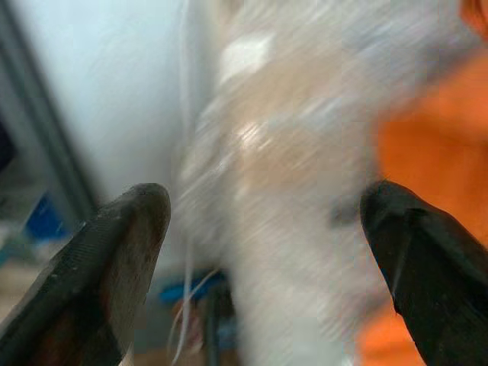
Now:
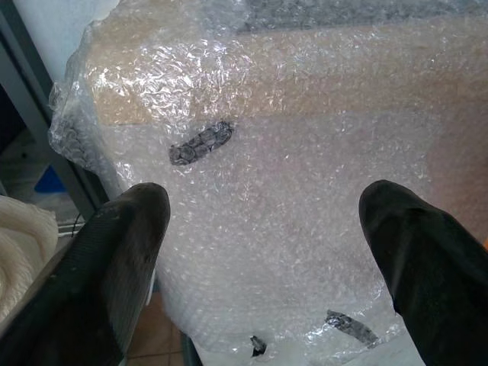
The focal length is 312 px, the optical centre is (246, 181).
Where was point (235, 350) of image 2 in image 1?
out of view
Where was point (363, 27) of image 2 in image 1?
out of view
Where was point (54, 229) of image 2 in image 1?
hidden
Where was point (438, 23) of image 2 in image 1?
out of view
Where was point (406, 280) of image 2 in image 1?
on the gripper
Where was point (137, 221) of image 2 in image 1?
on the gripper
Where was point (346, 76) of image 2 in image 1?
out of view
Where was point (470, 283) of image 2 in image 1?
on the gripper
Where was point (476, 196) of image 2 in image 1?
out of view
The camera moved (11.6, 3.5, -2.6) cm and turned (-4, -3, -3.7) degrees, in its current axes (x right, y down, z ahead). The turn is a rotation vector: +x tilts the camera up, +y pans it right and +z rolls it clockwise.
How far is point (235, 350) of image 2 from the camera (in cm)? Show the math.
In image 1: out of view, so can't triangulate
Estimated depth ≈ 34.6 cm
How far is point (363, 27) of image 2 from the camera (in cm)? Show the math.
In image 1: out of view, so can't triangulate
Estimated depth ≈ 19.9 cm
